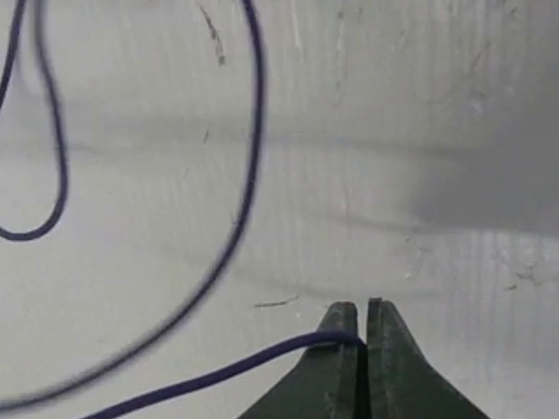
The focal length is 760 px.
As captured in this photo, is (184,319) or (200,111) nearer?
(200,111)

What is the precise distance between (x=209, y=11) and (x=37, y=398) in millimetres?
157

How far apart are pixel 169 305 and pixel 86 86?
2.47 inches

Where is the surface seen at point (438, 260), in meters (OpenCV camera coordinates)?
(0.036, 0.011, 0.167)

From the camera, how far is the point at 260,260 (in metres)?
0.191

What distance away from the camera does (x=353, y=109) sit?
161 mm

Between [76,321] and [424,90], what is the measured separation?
136 millimetres

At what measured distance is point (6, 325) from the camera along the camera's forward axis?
0.825ft

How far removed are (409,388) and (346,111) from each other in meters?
0.080

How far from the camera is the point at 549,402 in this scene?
17.0 cm

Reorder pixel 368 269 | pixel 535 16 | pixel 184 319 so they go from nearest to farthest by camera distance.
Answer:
pixel 535 16 < pixel 368 269 < pixel 184 319

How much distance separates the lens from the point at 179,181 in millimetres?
191

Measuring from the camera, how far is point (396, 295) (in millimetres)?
177

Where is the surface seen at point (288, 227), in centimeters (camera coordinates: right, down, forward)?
(0.3, 0.4, 18.2)

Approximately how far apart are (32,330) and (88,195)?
0.204 ft

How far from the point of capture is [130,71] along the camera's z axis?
18.3 centimetres

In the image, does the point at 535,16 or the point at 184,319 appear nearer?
the point at 535,16

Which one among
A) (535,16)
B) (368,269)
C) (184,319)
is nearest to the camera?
(535,16)

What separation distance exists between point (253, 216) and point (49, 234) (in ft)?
0.224

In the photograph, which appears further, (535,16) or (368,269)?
(368,269)

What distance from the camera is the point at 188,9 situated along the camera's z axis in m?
0.169

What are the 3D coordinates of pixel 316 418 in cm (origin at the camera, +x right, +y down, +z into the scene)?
(0.4, 2.4, 8.7)

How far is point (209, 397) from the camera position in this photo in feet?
0.733
